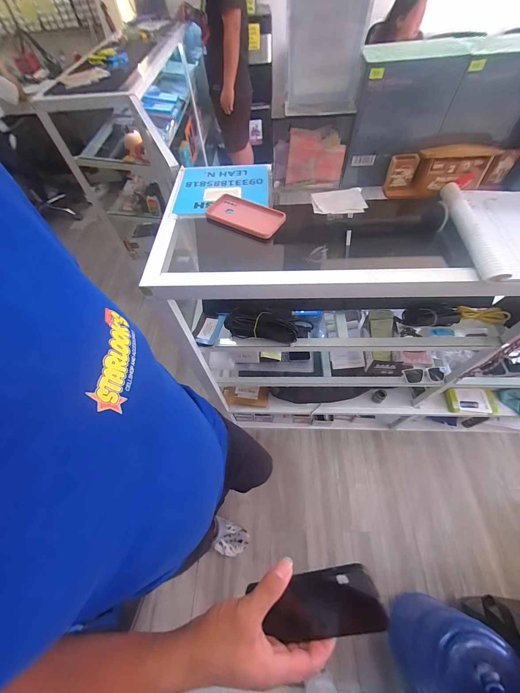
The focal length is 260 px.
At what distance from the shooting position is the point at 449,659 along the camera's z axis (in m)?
0.70

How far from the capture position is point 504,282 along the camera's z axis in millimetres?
418

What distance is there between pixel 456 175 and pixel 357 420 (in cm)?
104.5

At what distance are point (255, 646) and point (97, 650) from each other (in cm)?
16.2

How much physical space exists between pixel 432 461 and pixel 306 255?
1.17 m

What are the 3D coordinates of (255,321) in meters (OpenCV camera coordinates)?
(-0.011, -0.065, 0.666)

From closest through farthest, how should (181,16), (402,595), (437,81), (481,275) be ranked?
(481,275) → (437,81) → (402,595) → (181,16)

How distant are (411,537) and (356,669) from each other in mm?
486

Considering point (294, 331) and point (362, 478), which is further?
point (362, 478)

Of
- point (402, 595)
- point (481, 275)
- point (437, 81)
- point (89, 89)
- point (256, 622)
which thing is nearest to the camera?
point (256, 622)

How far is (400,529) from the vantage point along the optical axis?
1.11m

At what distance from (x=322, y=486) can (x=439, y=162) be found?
125.7 cm

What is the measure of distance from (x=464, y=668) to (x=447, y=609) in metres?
0.14

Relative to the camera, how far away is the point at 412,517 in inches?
44.39

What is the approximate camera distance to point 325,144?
51.3cm

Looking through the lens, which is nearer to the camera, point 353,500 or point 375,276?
point 375,276

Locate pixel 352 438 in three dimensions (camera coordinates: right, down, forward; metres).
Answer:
(0.452, 0.452, 1.285)

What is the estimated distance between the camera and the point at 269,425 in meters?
1.32

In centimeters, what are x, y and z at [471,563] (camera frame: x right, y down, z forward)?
(83.7, 86.0, 103.8)

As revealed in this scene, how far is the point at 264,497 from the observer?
1.22 meters

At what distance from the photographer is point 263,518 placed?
1.17 m

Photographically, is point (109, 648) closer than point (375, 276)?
Yes

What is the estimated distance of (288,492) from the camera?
4.050 ft
